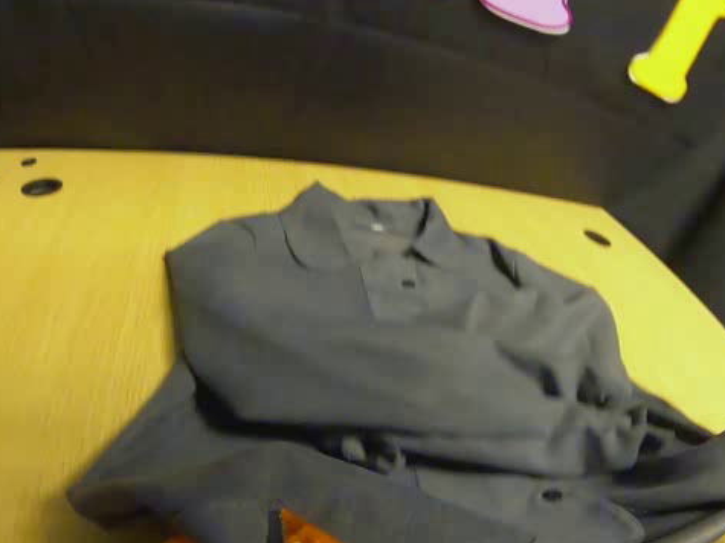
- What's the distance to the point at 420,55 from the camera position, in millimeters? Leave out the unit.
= 589
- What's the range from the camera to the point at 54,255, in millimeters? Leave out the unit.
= 401
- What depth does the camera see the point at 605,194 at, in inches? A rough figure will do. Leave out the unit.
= 32
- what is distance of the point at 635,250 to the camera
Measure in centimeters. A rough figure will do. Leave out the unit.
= 76
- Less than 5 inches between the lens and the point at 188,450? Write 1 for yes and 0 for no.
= 0
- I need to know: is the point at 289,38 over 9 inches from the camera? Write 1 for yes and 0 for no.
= 1
